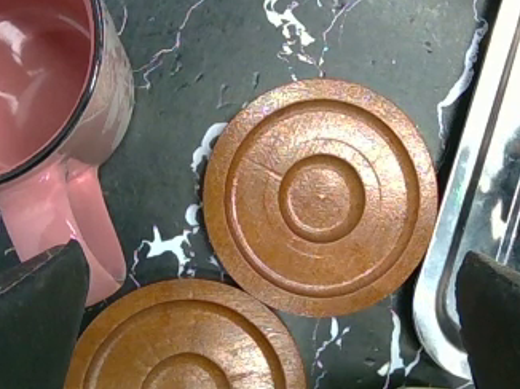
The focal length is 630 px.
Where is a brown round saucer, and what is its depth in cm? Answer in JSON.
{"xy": [321, 174], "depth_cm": 29.1}
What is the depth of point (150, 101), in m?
0.286
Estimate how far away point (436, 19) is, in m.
0.306
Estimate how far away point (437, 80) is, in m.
0.306
